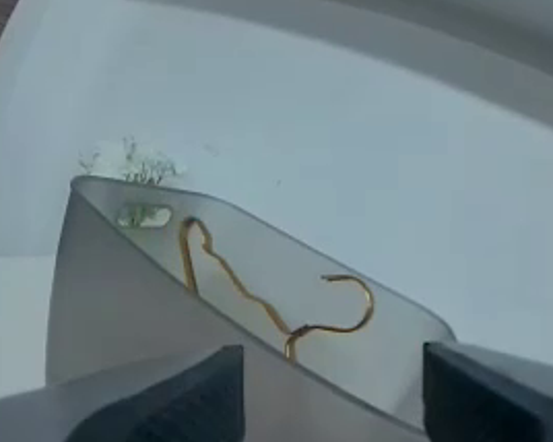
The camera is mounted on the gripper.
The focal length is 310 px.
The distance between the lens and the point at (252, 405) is 175 millimeters.
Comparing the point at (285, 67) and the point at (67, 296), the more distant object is the point at (285, 67).
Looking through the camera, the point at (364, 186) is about 515 millimeters away.
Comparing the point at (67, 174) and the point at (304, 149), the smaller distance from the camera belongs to the point at (304, 149).
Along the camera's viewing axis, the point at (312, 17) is 561 millimeters out.
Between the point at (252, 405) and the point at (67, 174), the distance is 987 millimeters.
